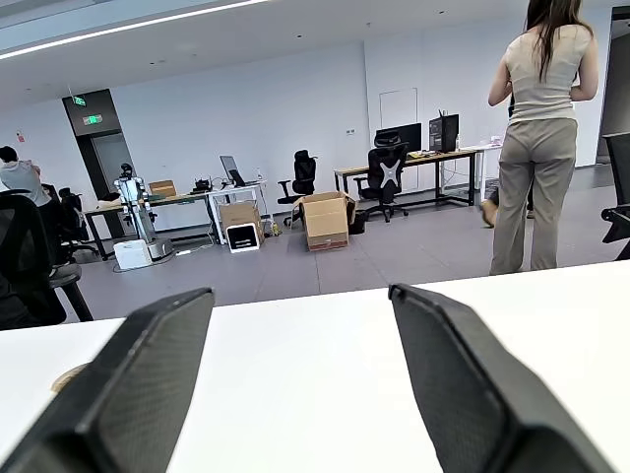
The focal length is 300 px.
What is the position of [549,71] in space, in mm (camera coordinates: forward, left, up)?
(1231, -990, 778)

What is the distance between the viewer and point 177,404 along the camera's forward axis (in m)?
0.075

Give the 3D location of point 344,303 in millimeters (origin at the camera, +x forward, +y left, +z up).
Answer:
(390, -42, -58)

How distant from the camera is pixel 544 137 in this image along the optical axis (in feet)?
4.319

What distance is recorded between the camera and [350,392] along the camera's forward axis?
0.834 ft

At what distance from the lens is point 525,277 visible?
0.393 m

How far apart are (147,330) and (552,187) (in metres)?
1.789

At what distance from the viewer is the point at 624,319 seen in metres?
0.288

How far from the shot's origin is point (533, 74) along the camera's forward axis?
4.164 feet

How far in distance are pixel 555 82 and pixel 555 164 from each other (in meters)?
0.339

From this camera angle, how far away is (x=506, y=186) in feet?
4.968

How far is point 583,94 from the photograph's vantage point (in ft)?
4.169

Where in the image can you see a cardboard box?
[328,218]

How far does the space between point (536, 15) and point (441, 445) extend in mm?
1844
